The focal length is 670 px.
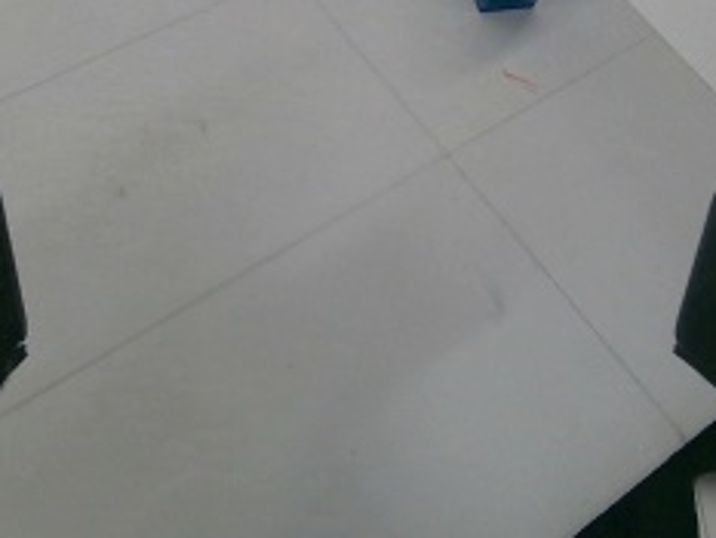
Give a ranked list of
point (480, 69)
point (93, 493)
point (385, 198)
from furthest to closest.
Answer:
point (480, 69), point (385, 198), point (93, 493)

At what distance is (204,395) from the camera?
6.86 inches

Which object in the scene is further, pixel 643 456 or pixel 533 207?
pixel 533 207

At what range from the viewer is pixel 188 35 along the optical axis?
8.70 inches

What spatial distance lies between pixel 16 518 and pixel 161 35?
0.506ft

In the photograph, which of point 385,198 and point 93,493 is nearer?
point 93,493

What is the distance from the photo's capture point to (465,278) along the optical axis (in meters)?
0.198

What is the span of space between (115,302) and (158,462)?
0.046m

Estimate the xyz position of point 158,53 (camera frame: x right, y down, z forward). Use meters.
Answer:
(-0.066, -0.071, 0.216)

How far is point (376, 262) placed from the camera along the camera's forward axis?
19.6 cm

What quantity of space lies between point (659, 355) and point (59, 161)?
185 mm

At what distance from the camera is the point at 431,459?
17.6cm

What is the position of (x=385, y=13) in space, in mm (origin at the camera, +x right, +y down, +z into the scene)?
(9, -89, 235)

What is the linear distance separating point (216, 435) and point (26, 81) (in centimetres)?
12.9

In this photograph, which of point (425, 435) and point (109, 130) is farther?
point (109, 130)

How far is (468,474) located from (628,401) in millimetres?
51

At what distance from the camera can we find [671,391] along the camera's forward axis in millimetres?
193

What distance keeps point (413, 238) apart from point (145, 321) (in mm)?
81

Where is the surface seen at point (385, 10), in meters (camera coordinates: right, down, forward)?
(0.009, -0.091, 0.236)

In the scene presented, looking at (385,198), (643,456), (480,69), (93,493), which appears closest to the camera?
(93,493)

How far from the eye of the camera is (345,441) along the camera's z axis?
175 mm

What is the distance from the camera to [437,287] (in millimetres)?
196

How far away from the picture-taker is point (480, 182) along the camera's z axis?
212 millimetres
